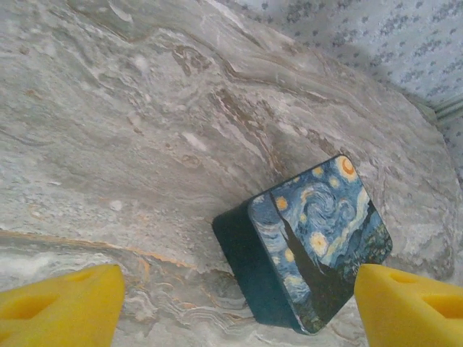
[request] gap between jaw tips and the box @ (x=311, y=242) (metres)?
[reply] 0.19
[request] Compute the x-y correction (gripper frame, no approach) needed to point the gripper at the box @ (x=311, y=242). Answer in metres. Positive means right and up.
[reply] 0.07, -0.10
